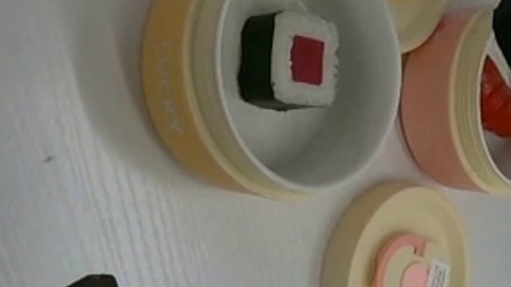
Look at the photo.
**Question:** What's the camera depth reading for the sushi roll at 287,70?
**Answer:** 31.0 centimeters

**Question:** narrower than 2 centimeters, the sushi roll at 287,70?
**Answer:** no

